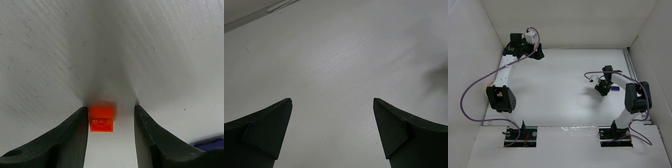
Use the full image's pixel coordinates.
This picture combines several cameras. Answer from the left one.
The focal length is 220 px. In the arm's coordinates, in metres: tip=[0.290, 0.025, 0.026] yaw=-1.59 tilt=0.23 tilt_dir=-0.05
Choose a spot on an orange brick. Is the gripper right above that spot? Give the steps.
Orange brick: pixel (101, 117)
Where the gripper would land: (111, 111)
Error right in the image ≈ -0.006 m
Error up in the image ≈ 0.000 m
Image right, in the arm's axes = (cos(yaw), sin(yaw)) = (cos(-1.59), sin(-1.59)) = (-0.019, -1.000)
Image up, in the arm's axes = (-sin(yaw), cos(yaw)) = (1.000, -0.019)
Move = error right · image right + error up · image up = -0.006 · (-0.019, -1.000) + 0.000 · (1.000, -0.019) = (0.000, 0.006) m
Goal = tip + move = (0.290, 0.025) + (0.000, 0.006) = (0.290, 0.031) m
Distance to move = √(0.000² + 0.006²) = 0.006 m
Lined up (within 0.02 m)? 0.006 < 0.02, so yes
